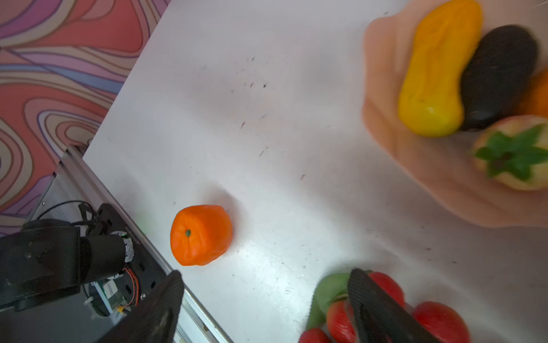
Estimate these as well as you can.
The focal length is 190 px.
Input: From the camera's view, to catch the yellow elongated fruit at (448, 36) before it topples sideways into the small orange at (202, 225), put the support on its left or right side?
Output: Left.
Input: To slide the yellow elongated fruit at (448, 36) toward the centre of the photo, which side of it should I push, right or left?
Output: Right.
